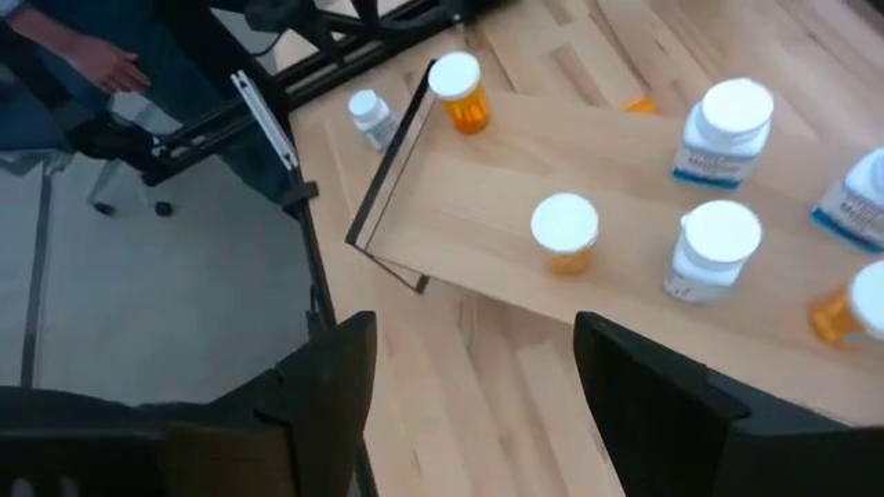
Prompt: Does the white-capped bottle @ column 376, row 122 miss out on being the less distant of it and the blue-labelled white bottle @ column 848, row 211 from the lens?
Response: yes

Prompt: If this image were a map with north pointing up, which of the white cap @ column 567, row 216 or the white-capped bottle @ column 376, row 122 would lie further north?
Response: the white-capped bottle

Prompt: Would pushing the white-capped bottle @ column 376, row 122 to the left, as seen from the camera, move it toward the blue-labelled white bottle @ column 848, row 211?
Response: no

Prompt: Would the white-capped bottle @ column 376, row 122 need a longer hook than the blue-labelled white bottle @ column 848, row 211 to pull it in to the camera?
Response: yes

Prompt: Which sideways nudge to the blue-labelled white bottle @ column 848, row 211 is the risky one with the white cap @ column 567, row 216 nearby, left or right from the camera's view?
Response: left

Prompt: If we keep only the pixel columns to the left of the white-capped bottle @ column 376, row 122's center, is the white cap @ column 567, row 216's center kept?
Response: no

